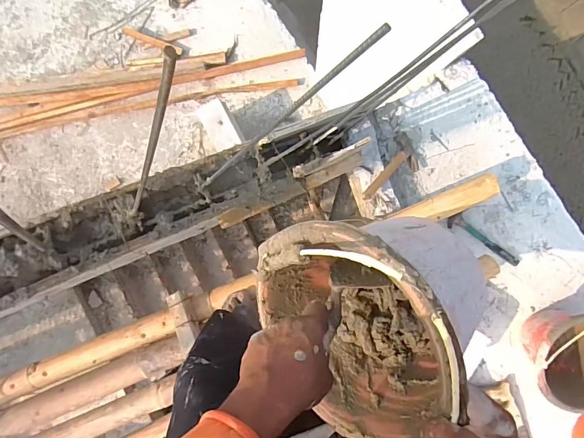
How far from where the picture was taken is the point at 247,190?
89.9cm

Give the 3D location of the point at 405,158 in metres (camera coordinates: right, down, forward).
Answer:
(0.356, -0.189, 1.194)

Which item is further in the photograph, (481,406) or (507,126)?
(507,126)

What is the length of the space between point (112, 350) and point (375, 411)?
87.0 centimetres

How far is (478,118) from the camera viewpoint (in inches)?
47.85

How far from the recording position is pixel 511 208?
48.02 inches

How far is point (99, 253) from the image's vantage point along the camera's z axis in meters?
0.749

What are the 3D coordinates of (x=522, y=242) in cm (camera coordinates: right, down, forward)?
(73.8, 7.4, 122.3)

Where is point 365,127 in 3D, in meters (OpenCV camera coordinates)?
(0.223, -0.279, 1.158)

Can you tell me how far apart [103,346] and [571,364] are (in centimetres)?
142.4

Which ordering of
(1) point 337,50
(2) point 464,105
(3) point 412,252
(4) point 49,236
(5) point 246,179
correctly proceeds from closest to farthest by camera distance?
(3) point 412,252 → (4) point 49,236 → (5) point 246,179 → (2) point 464,105 → (1) point 337,50

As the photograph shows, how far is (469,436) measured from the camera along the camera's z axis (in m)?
0.311

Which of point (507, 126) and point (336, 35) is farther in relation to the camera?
point (336, 35)

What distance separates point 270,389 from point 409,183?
3.336 feet

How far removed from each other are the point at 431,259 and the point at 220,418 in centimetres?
26.0

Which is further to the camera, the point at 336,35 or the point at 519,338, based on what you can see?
the point at 336,35

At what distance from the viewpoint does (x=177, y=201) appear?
86.9 centimetres

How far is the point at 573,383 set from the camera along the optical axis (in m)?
1.152

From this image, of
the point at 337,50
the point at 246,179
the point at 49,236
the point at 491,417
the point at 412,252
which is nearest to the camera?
the point at 491,417

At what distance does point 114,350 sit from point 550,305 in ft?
4.421

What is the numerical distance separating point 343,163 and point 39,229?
692mm

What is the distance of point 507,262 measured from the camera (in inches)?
48.04

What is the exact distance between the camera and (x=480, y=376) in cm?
126.1
